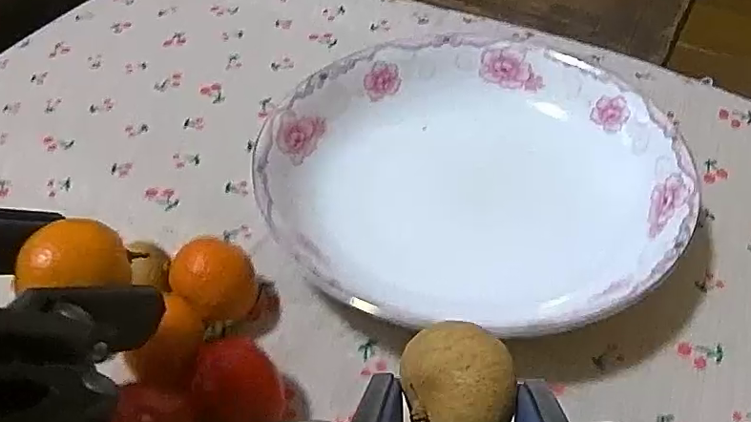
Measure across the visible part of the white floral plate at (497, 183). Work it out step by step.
Physical span ≈ 18.1 cm
Opposite edges: (254, 181), (697, 189)
Span in pixels = sqrt((697 - 254)^2 + (189 - 181)^2) = 443 px
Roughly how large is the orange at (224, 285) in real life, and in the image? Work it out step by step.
Physical span ≈ 3.5 cm
Opposite edges: (182, 247), (251, 309)
Span in pixels = sqrt((251 - 182)^2 + (309 - 247)^2) = 93 px
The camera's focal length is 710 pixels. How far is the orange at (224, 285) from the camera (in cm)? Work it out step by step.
Distance from the camera = focal length * physical span / span in pixels = 710 * 3.5 / 93 = 26.7 cm
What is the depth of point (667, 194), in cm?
29.2
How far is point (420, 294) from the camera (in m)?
0.273
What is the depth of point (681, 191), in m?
0.285
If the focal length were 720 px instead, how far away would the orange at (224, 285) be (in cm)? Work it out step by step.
Distance from the camera = focal length * physical span / span in pixels = 720 * 3.5 / 93 = 27.1 cm
